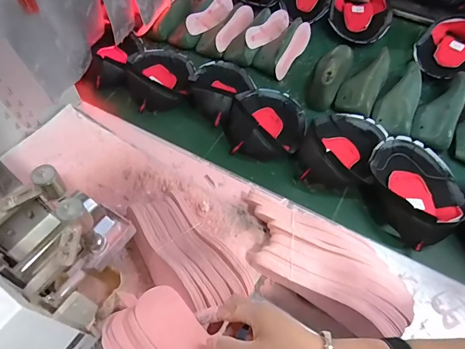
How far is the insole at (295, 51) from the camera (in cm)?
92.6
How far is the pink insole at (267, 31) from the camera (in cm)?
95.4
